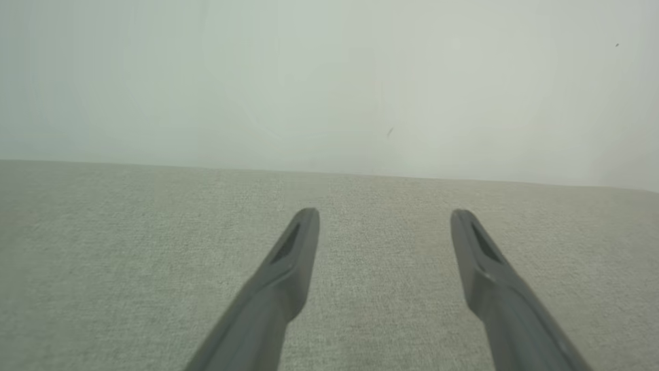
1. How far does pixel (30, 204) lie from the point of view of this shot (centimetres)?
25.1 centimeters
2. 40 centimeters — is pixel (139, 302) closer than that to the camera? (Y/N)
Y
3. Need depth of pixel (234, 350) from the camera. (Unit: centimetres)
6.5 centimeters
